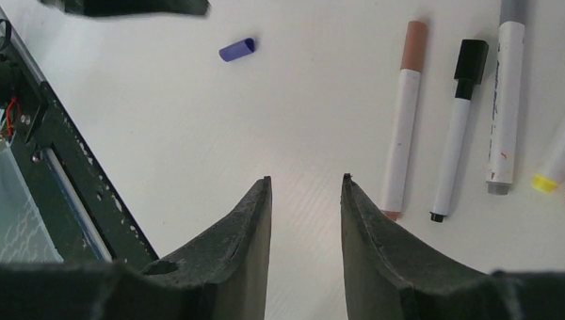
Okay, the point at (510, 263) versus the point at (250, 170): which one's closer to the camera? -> point at (510, 263)
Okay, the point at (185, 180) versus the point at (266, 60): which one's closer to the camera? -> point at (266, 60)
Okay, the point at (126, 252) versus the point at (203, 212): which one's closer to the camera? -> point at (203, 212)
